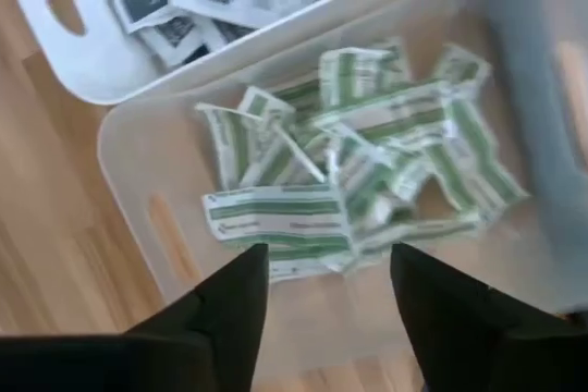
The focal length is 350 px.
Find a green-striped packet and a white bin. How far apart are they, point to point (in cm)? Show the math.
Green-striped packet: at (463, 69), depth ≈ 17.8 cm
White bin: at (558, 254), depth ≈ 18.4 cm
Difference across the image ≈ 10.9 cm
Depth difference = 18.4 - 17.8 = 0.6 cm
Total distance = √(difference across the image² + depth difference²) = √(10.9² + 0.6²) = 10.9 cm
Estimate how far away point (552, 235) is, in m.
0.191
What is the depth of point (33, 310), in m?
0.277
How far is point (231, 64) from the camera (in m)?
0.146
